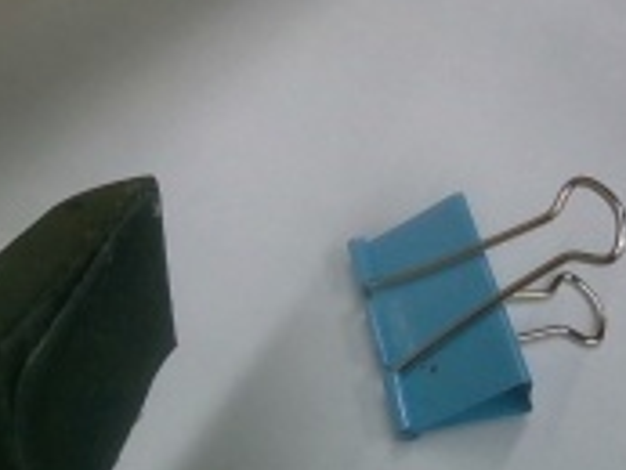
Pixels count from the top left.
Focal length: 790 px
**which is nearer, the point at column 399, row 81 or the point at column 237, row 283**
The point at column 237, row 283 is nearer the lens.

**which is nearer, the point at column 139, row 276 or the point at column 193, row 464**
The point at column 139, row 276 is nearer the lens.

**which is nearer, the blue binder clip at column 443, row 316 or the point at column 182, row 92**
The blue binder clip at column 443, row 316 is nearer the lens.

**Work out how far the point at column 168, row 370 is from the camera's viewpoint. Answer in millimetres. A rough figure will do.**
About 150 millimeters from the camera.

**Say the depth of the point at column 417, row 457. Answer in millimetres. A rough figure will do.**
Looks like 148 millimeters.

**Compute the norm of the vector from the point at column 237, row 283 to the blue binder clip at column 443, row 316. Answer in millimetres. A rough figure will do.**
42 millimeters or so.

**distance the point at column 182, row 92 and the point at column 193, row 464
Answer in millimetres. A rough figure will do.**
About 87 millimeters apart.

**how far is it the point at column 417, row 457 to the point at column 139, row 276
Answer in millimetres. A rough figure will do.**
Roughly 82 millimeters in a straight line.

